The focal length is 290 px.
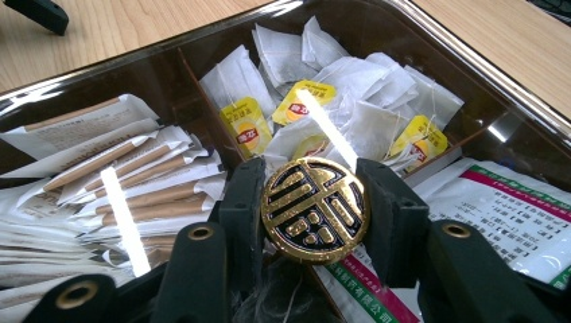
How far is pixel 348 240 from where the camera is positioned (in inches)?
3.28

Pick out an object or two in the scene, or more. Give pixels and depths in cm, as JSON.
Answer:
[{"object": "round black-and-gold knob", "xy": [314, 209], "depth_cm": 8.9}]

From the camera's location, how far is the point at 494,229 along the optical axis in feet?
0.400

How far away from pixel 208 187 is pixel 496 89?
150 mm

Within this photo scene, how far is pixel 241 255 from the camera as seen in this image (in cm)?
7.3

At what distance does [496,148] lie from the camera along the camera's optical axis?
0.508 ft

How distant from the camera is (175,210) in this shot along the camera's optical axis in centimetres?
12.7

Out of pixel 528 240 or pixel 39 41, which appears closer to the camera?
pixel 528 240

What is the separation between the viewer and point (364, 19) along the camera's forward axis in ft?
0.622

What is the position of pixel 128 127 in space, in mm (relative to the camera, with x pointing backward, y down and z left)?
(-152, -18, 81)

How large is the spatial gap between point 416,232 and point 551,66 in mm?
280

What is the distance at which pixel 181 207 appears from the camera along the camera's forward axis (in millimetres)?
128

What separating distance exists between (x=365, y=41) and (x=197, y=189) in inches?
5.83

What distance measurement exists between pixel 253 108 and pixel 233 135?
1.9 cm

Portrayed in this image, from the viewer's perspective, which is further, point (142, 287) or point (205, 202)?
point (205, 202)

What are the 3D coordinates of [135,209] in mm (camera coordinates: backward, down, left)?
(-128, 21, 66)

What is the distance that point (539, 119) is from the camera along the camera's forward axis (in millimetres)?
135

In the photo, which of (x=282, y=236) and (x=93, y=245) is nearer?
(x=282, y=236)
